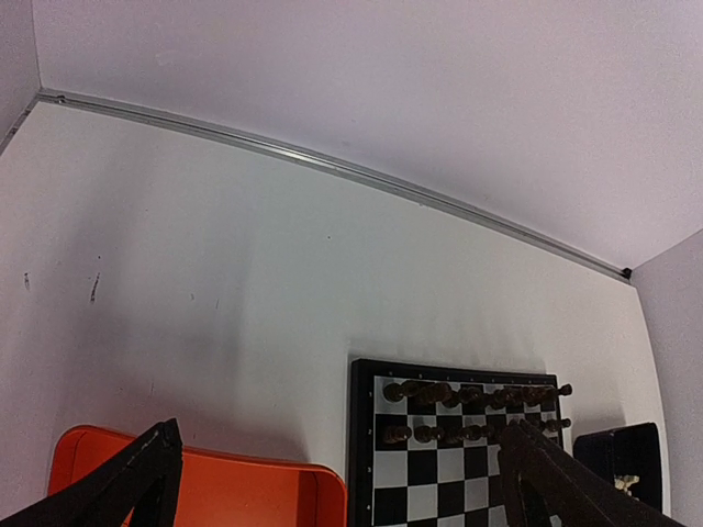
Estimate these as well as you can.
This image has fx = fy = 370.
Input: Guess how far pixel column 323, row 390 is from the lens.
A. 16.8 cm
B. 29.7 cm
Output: B
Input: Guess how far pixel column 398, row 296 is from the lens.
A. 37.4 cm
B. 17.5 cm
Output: A
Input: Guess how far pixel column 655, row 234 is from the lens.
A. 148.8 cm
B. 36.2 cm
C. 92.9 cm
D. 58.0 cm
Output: D
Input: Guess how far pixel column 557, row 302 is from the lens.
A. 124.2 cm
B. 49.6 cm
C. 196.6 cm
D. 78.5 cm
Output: B
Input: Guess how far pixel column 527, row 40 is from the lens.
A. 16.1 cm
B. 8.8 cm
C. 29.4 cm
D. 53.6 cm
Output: C
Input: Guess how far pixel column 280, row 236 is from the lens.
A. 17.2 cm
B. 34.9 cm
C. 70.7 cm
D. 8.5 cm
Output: B
